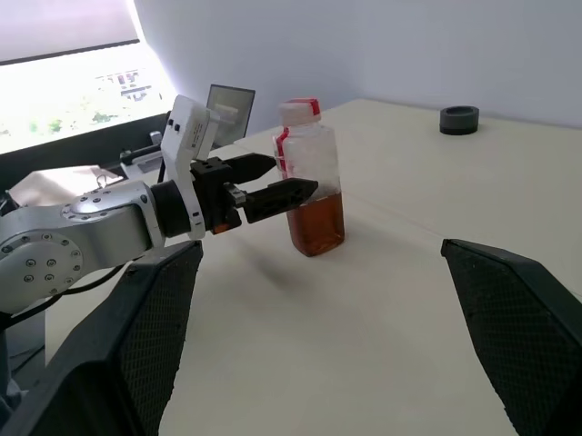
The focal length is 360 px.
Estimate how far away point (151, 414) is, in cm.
6.6
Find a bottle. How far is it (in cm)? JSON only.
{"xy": [306, 150], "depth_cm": 33.1}
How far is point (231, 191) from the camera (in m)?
0.303
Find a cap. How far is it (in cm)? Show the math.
Location: (297, 111)
Edges: (280, 114), (319, 108)
Size in pixels = √((319 − 280)² + (114 − 108)²) = 39 px
True size ≈ 3.5 cm
Depth = focal length × true size / size in pixels = 360 × 3.5 / 39 = 32.3 cm
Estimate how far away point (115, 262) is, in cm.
27.9
